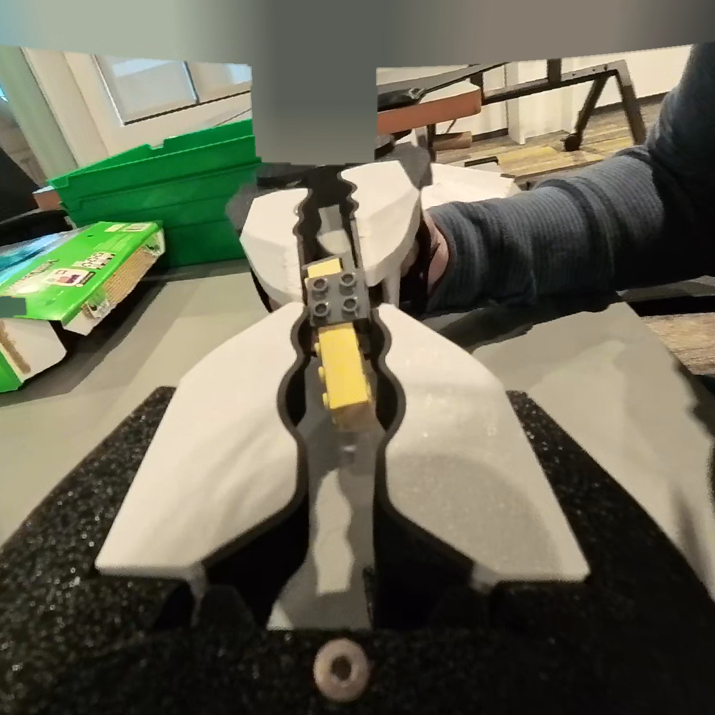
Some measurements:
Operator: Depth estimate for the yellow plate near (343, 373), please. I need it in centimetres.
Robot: 11.9 centimetres from the camera.
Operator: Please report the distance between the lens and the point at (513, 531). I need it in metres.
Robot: It's about 0.070 metres away.
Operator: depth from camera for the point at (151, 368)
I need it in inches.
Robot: Roughly 14.6 inches from the viewpoint.
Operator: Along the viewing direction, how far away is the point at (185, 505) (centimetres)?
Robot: I'd say 7.1 centimetres.
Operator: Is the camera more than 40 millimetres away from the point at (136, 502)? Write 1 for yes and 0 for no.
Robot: 1
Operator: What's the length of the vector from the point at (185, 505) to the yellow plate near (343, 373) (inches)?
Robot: Around 2.2 inches, point to point.
